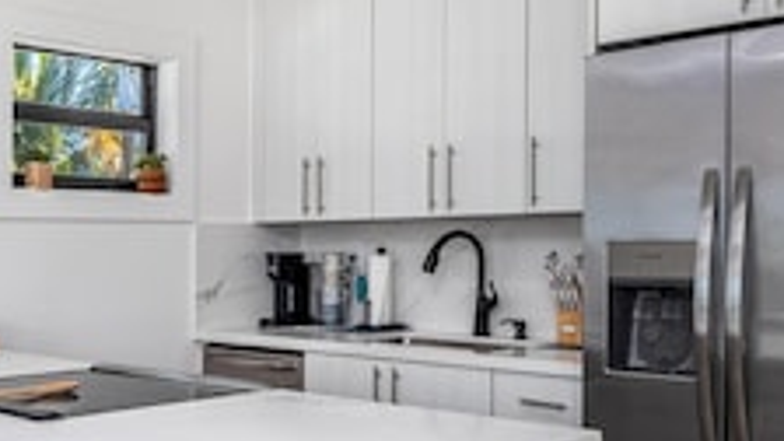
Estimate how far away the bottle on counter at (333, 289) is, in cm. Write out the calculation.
Edge pixels: (337, 250), (333, 326)
True size ≈ 31.3 cm
Size in pixels = √((337 − 333)² + (326 − 250)²) = 76 px
Focal length ≈ 1070 px
Depth = focal length × true size / size in pixels = 1070 × 31.3 / 76 = 440.7 cm
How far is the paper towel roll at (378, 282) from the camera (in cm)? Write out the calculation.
Edge pixels: (380, 247), (380, 328)
True size ≈ 32.5 cm
Size in pixels = 328 − 247 = 81 px
Depth = focal length × true size / size in pixels = 1070 × 32.5 / 81 = 429.3 cm
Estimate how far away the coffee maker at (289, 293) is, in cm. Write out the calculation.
Edge pixels: (288, 251), (292, 326)
True size ≈ 31.1 cm
Size in pixels = √((292 − 288)² + (326 − 251)²) = 75 px
Depth = focal length × true size / size in pixels = 1070 × 31.1 / 75 = 443.7 cm
